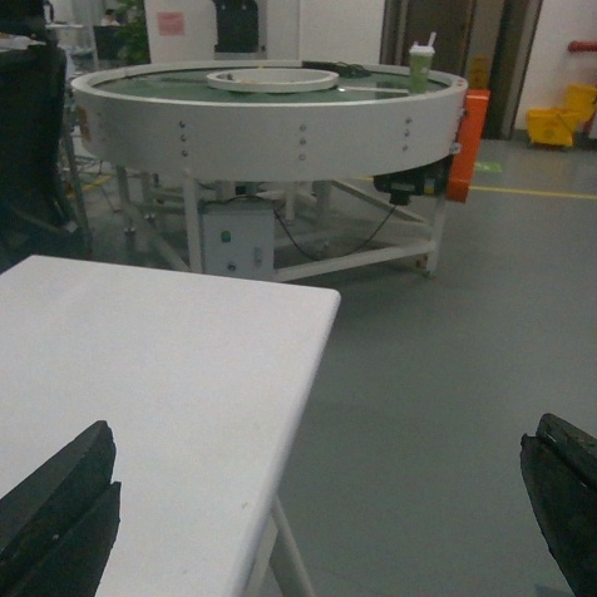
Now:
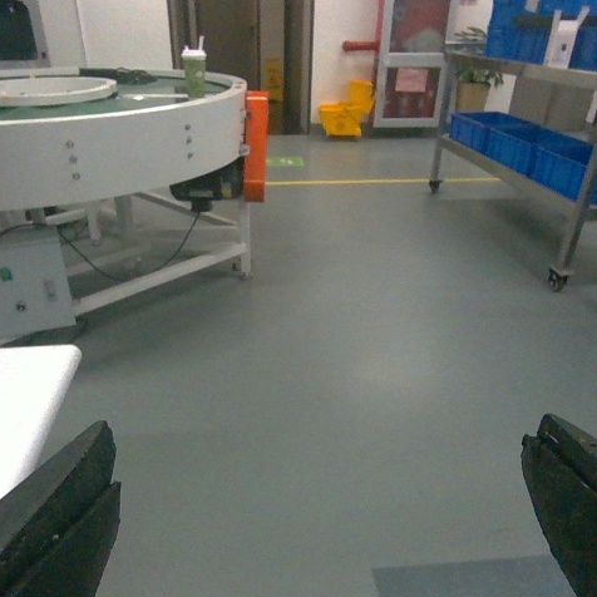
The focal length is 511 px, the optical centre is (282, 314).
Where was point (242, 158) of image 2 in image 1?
[451, 156]
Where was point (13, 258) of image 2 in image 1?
[234, 224]
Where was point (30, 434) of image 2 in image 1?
[313, 349]
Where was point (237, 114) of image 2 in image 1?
[455, 112]
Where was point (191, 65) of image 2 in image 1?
[417, 61]
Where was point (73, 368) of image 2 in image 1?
[336, 308]
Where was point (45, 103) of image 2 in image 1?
[279, 90]
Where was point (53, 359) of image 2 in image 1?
[321, 298]
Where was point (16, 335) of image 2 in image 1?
hidden
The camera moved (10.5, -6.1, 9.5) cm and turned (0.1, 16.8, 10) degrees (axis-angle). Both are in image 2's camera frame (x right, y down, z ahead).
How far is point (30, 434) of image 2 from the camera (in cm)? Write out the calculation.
Match in image 1: (313, 349)
Lens distortion: small
Without the rotation = (313, 349) rotated by (-0.1, -16.8, -10) degrees = (168, 358)
Shift in x = 168 - 30 = 138 px
Pixels from centre = 168 - 282 = -114 px
Depth = (focal length * move right - pixels from centre * move ahead) / shift = (511 * 10.5 - (-114) * 9.5) / 138 = (5365.5 - (-1083)) / 138 = 6448.5 / 138 = 46.7 cm
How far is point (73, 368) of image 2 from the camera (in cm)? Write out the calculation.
Match in image 1: (336, 308)
Lens distortion: small
Without the rotation = (336, 308) rotated by (-0.1, -16.8, -10) degrees = (184, 313)
Shift in x = 184 - 73 = 111 px
Pixels from centre = 184 - 282 = -98 px
Depth = (focal length * move right - pixels from centre * move ahead) / shift = (511 * 10.5 - (-98) * 9.5) / 111 = (5365.5 - (-931)) / 111 = 6296.5 / 111 = 56.7 cm
